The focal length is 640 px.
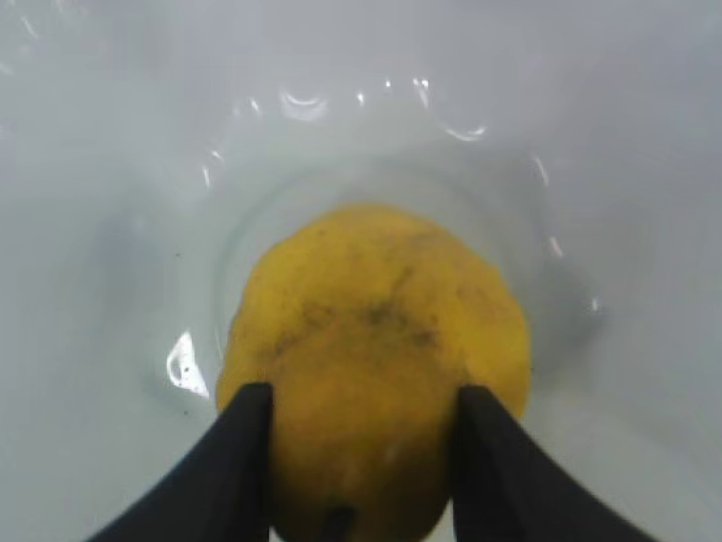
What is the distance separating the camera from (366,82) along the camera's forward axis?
19.3 centimetres

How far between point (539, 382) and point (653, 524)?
0.049m

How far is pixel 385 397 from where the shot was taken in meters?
0.102

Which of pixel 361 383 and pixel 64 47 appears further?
pixel 64 47

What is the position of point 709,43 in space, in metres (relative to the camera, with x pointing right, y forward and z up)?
(0.081, 0.151, 0.053)

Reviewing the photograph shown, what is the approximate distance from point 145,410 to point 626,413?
5.43 inches

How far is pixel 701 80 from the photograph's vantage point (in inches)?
6.13

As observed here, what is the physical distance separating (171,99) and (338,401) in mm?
117

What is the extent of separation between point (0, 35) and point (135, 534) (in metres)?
0.132

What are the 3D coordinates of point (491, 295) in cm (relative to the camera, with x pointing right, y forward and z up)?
(2.7, 13.5, -0.5)

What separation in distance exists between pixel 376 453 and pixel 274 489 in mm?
17

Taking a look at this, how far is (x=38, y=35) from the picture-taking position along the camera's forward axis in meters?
0.156

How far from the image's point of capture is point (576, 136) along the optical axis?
0.610ft

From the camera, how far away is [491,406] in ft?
0.353

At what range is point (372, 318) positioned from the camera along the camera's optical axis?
0.377 feet

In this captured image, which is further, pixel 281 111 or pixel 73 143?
pixel 281 111

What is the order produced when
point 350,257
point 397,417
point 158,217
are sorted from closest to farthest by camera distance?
point 397,417 < point 350,257 < point 158,217

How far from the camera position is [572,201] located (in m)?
0.192

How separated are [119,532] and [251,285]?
0.073m

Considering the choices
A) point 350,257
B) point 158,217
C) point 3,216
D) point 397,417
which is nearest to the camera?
point 397,417

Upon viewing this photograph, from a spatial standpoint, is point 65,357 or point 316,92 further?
point 316,92

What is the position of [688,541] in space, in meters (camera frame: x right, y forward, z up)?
(0.091, 0.182, -0.075)

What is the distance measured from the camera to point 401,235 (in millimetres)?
130
